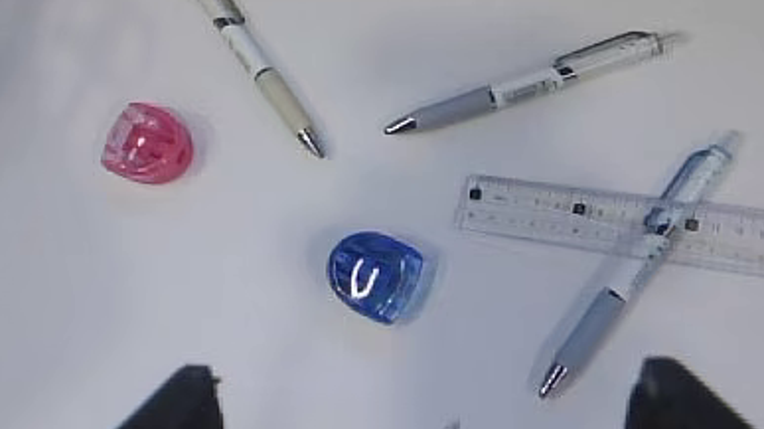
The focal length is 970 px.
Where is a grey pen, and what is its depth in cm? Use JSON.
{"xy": [630, 271], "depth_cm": 42.6}
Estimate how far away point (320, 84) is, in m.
0.488
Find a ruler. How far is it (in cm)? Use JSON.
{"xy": [727, 238], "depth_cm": 42.8}
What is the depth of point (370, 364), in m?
0.441
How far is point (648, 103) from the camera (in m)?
0.458
